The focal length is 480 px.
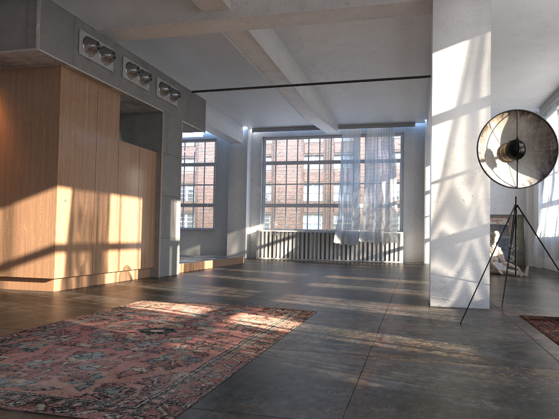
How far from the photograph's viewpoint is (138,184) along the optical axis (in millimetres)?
7413

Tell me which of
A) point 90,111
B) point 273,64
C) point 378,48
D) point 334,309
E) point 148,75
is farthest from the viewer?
point 378,48

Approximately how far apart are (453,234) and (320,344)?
246cm

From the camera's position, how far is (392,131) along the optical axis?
45.2 ft

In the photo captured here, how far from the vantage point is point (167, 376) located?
2409mm

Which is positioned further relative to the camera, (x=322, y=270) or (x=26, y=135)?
(x=322, y=270)

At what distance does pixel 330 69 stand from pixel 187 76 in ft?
9.78

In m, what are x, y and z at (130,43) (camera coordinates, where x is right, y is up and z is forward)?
(-2.92, 3.03, 8.32)

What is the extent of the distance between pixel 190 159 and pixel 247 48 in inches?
345

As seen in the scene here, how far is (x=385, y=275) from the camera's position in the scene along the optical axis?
893 centimetres

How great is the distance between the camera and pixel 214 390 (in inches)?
87.4

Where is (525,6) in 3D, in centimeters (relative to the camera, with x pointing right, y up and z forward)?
(314, 298, 675)

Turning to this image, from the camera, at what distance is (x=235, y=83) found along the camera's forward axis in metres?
10.4

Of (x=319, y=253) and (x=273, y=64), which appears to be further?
(x=319, y=253)

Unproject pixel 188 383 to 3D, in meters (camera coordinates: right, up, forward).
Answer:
(-0.53, -0.78, 2.32)

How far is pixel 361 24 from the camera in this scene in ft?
24.3

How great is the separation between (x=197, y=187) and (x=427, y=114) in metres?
7.43

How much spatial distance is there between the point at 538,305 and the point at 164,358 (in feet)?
13.7

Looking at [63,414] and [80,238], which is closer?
[63,414]

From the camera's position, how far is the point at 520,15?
7019 millimetres

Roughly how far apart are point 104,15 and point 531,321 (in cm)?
617

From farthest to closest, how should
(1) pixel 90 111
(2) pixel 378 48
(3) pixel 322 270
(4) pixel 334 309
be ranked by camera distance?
(3) pixel 322 270 → (2) pixel 378 48 → (1) pixel 90 111 → (4) pixel 334 309

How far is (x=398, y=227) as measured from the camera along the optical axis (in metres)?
13.9
